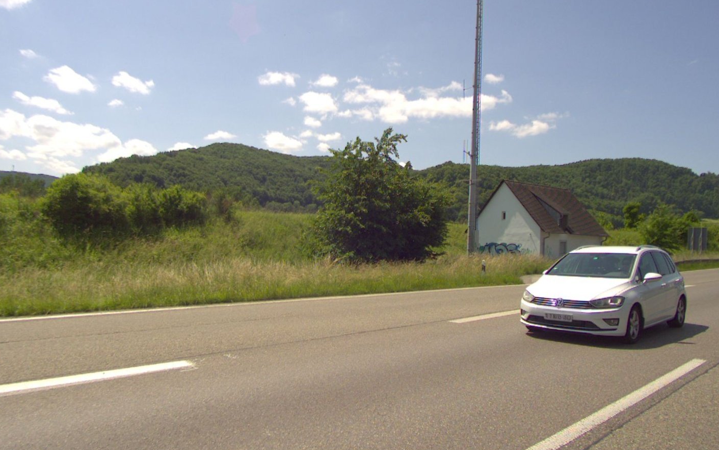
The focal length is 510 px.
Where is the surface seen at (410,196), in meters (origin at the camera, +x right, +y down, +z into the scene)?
(3.12, -1.72, 32.05)

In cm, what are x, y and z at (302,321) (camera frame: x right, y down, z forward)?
(-115, 187, 1014)

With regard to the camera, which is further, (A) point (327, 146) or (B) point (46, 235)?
(A) point (327, 146)

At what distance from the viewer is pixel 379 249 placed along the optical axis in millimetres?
28590

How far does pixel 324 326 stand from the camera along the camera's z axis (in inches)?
368

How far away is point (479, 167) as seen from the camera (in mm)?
38585

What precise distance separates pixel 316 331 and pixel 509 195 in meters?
37.2

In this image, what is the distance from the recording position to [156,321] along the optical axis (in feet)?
32.0

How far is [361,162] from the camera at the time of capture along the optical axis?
30256 millimetres

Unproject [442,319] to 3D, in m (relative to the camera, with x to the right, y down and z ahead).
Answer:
(1.69, 1.88, 10.55)

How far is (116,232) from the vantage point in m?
26.4

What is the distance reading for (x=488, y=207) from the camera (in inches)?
1769

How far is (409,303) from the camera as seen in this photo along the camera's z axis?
13.5m

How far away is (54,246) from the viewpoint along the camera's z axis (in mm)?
23275

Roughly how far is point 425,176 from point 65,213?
71.7 feet

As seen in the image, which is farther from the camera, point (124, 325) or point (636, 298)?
point (124, 325)

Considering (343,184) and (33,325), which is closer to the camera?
(33,325)

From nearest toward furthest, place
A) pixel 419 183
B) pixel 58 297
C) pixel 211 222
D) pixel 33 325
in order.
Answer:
pixel 33 325 < pixel 58 297 < pixel 211 222 < pixel 419 183

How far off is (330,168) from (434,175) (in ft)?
25.3

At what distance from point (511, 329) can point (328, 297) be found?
21.9ft

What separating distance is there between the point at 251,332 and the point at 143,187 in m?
23.0

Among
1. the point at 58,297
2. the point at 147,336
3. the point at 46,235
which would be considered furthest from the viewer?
the point at 46,235

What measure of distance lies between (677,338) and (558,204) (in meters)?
36.2
